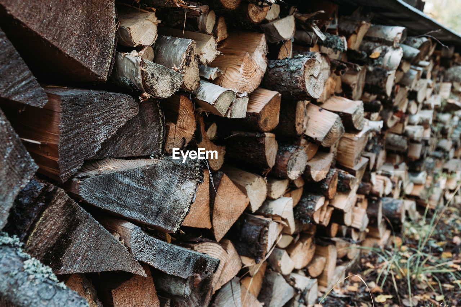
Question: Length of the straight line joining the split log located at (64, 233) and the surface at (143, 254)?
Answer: 15.3 cm

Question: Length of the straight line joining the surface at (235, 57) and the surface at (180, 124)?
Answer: 18.7 cm

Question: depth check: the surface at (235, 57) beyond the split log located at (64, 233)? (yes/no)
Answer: Yes

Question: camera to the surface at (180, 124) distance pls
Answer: 84.3 cm

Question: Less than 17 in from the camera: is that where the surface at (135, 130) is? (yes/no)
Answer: No

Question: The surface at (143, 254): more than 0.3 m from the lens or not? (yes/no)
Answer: Yes

